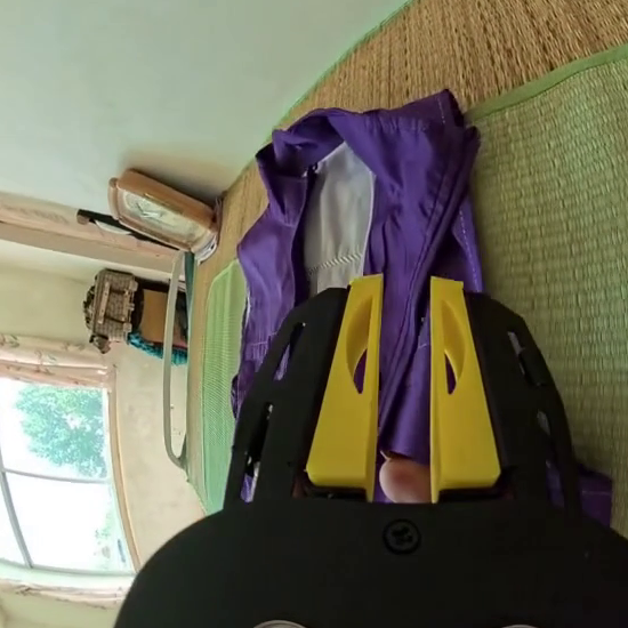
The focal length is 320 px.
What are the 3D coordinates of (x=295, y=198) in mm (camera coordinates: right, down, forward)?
(-29, -149, 406)

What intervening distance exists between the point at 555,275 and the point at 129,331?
239.1 cm

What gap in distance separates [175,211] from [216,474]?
664mm

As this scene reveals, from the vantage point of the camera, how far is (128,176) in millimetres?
732

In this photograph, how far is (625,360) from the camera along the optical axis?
10.1 cm

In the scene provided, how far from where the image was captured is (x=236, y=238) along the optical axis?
0.700 meters

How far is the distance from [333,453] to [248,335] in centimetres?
47.6

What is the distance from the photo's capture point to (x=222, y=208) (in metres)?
0.882

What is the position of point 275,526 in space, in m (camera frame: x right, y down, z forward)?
(-0.009, 0.038, 0.051)

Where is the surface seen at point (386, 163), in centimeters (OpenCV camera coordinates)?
(4.8, -10.8, 20.9)

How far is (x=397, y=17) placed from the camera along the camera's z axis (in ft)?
0.903

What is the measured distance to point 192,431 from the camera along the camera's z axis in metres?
1.034

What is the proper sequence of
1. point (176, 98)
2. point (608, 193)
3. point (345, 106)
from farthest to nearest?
point (176, 98), point (345, 106), point (608, 193)

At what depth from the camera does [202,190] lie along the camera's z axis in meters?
0.859

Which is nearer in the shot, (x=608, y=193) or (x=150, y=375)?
(x=608, y=193)

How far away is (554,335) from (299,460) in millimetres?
148

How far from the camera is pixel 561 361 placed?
0.431 feet

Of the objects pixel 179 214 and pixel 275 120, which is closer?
pixel 275 120

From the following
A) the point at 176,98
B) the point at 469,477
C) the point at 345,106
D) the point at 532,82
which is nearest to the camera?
the point at 469,477

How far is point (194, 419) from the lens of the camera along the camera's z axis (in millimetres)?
1002

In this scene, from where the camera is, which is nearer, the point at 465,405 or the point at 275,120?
the point at 465,405

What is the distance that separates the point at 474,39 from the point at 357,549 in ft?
1.089

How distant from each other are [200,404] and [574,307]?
38.29 inches
